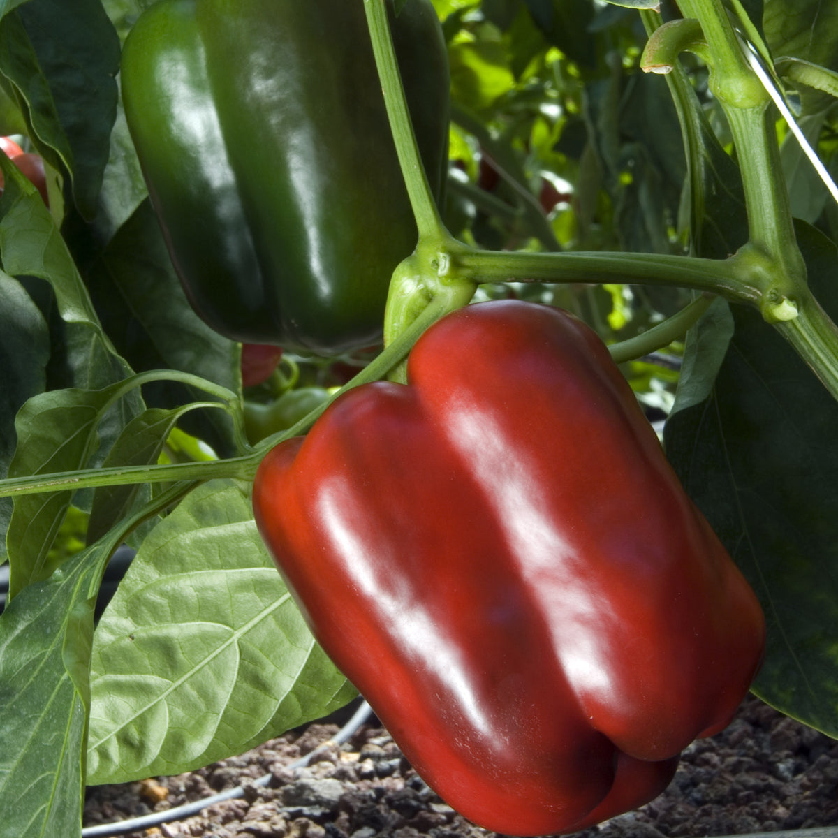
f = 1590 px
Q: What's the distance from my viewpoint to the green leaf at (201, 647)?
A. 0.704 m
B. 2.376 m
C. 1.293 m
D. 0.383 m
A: D
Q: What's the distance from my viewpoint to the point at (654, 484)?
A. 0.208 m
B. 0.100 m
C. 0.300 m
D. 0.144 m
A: C
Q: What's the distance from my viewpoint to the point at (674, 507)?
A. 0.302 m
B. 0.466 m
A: A
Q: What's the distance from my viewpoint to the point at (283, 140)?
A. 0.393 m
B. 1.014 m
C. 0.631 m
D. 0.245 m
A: A
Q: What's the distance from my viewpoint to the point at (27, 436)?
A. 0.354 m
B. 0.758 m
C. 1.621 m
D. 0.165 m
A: A
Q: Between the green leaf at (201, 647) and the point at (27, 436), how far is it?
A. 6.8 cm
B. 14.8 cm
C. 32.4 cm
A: A
